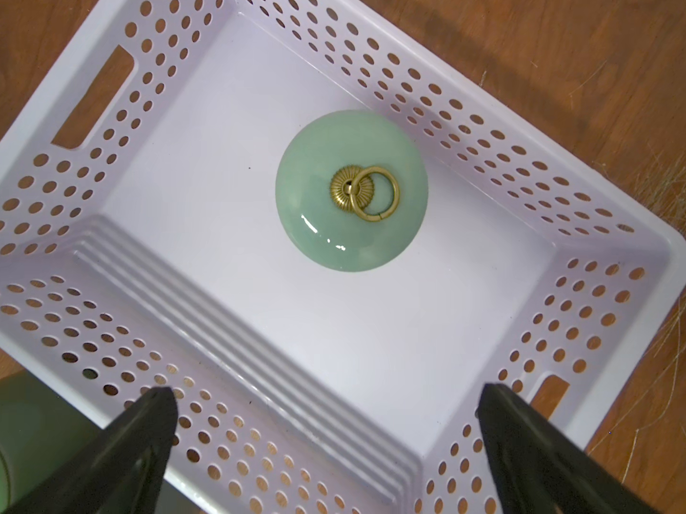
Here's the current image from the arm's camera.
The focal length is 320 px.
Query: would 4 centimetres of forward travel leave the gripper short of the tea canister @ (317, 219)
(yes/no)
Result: Yes
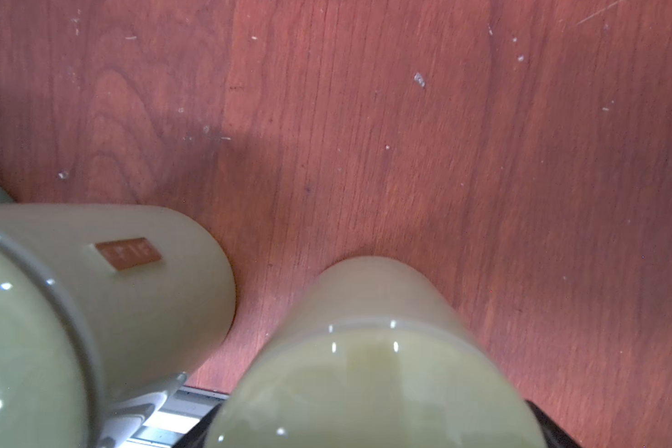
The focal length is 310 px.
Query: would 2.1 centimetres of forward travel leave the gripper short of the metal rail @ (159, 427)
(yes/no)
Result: Yes
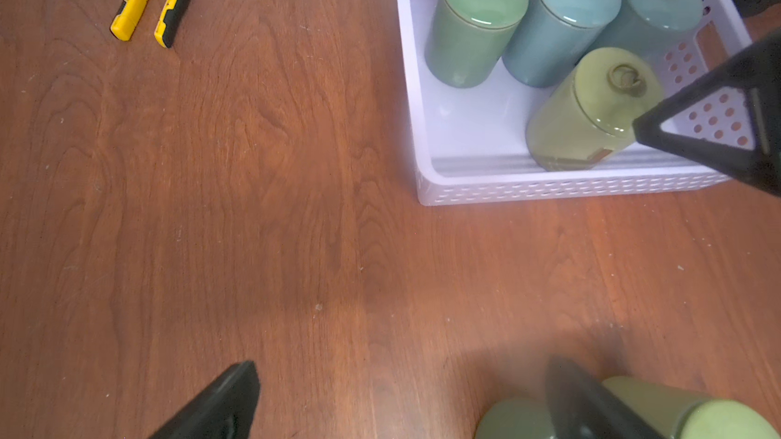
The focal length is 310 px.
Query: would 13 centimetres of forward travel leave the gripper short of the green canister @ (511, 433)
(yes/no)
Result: No
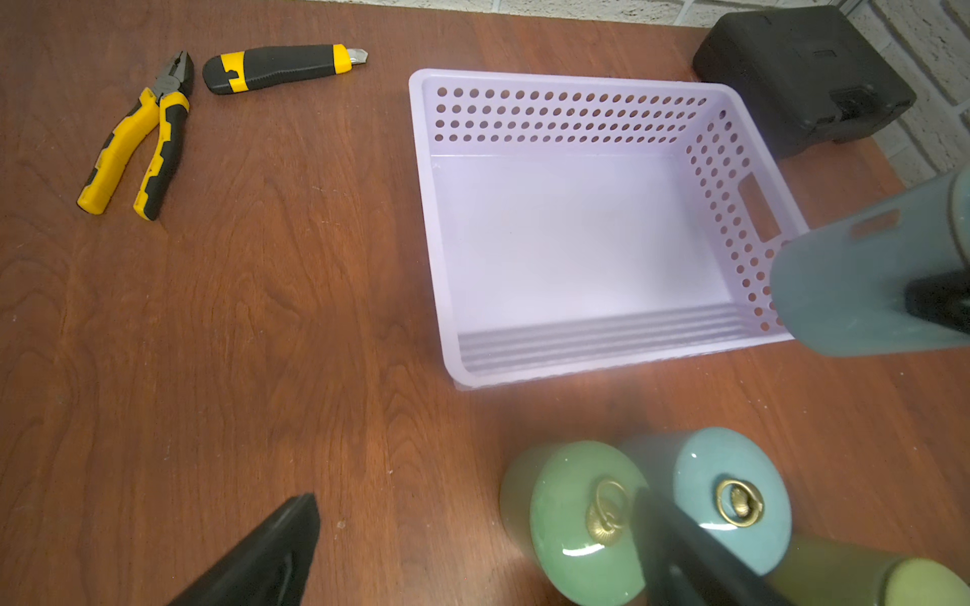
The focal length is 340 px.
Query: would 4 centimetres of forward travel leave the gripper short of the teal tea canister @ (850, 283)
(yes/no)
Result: Yes
